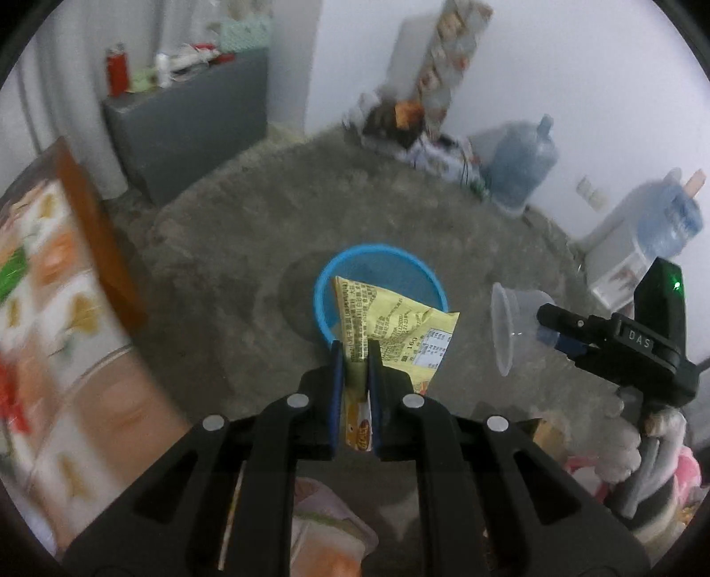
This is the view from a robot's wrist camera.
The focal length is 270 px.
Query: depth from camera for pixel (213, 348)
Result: Pixel (213, 348) sits about 58.3 centimetres away.
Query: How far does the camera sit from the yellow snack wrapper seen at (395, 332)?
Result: About 13.3 centimetres.
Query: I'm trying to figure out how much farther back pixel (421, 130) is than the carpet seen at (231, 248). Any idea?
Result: Pixel (421, 130) sits 23.2 centimetres further back.
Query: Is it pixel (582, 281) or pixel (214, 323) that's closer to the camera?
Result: pixel (214, 323)
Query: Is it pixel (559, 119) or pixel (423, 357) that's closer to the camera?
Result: Pixel (423, 357) is the nearer one.
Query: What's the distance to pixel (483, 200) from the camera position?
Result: 107.9 centimetres from the camera.
